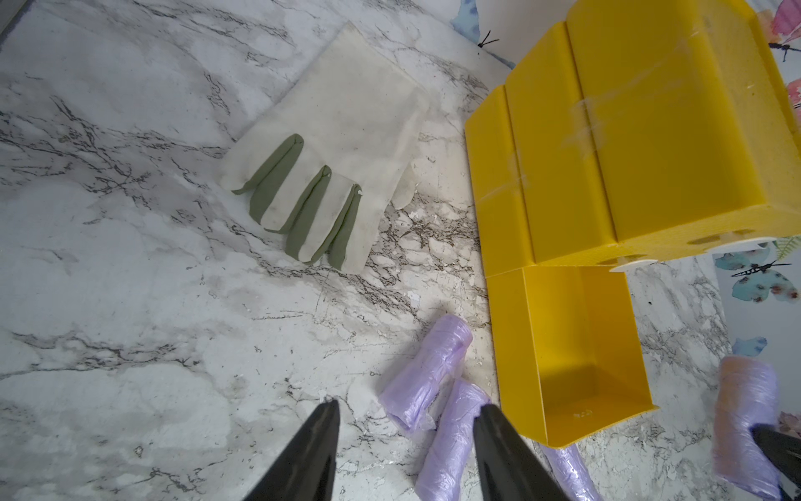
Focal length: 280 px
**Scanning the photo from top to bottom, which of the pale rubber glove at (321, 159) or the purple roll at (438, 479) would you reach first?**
the pale rubber glove

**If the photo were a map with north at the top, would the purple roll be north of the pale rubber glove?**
no

